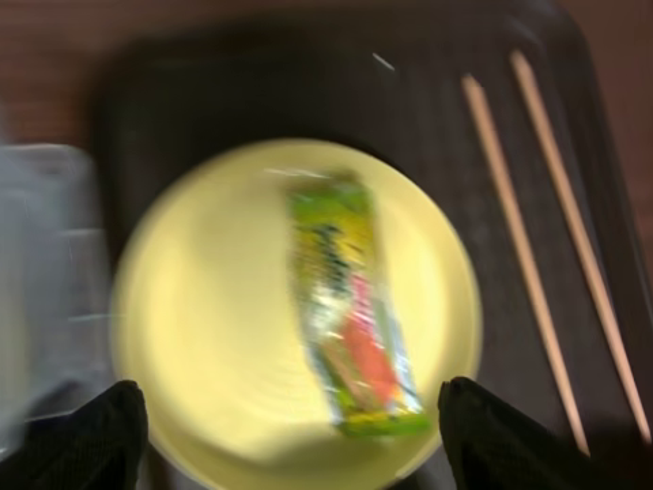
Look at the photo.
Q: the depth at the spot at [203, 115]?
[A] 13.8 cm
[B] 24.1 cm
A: B
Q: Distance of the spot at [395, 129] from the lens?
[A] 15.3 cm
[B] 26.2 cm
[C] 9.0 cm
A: B
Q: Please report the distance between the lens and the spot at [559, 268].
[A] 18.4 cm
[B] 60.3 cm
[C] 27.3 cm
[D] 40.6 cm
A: C
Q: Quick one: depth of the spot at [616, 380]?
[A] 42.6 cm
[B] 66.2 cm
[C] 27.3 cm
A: C
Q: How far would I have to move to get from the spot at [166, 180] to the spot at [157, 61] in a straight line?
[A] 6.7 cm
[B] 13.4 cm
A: A
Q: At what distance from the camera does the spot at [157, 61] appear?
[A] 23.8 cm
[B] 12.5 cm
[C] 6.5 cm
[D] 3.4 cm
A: A
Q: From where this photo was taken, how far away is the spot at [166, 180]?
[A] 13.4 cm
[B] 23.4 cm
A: B
